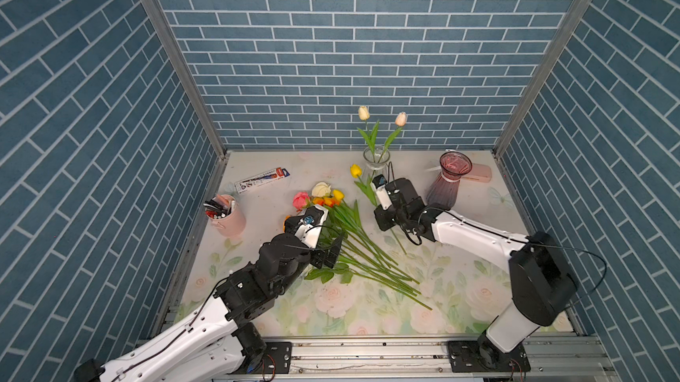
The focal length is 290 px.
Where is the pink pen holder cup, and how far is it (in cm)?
(225, 214), 89.6 cm
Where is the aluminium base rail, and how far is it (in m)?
(275, 366), 0.736 m
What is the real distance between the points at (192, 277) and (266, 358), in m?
0.346
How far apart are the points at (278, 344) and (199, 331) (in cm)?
36.3
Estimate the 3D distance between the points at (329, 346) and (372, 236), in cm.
34.8
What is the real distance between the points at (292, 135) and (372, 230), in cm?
52.3
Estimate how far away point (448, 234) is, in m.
0.603
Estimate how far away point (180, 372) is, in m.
0.532
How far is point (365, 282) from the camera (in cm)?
88.3
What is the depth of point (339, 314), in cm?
82.4
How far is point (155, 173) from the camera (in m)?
0.851
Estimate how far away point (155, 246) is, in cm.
85.3
